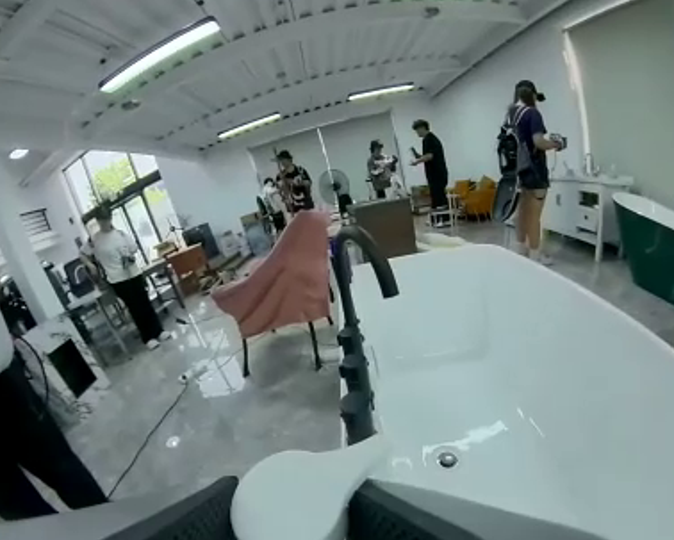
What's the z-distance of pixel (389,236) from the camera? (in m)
2.360 m
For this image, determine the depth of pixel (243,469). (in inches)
34.8 in
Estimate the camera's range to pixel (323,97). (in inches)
199.0 in
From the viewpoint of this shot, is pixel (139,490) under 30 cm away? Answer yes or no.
no
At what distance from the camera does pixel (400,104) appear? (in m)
5.355 m
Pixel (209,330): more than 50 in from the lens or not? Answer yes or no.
yes
